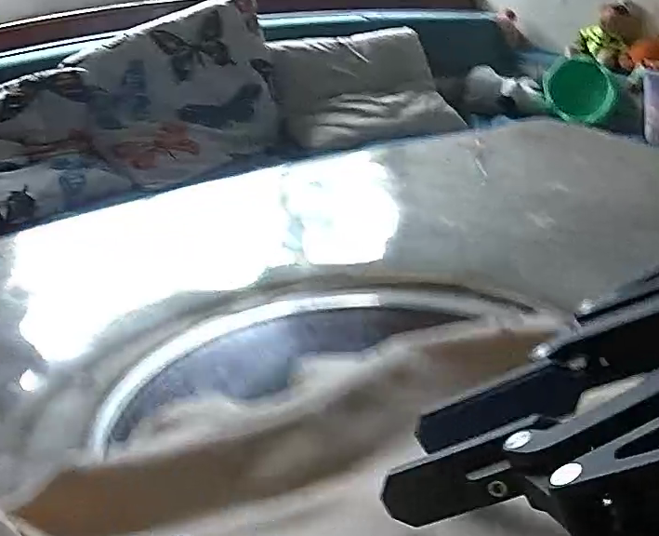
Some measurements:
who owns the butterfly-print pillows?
Can't tell who owns the pillows from this photo.

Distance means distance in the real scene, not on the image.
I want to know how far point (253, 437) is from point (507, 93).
about 2.3 meters

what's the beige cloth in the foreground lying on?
The beige cloth is lying on the shiny table, partly over a round shape on it.

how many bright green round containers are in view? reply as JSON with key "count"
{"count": 1}

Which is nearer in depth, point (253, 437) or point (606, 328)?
point (606, 328)

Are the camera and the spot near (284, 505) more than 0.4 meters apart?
no

